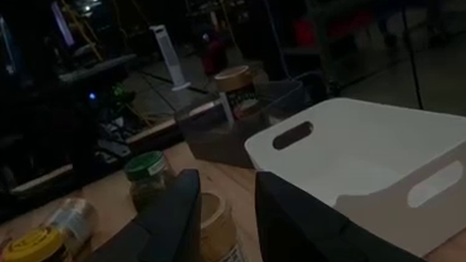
> Point to the white tray, then give the depth in centimeters.
(376, 170), 44.5 centimetres
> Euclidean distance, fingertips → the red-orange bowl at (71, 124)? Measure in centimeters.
I can't find the red-orange bowl in this picture.
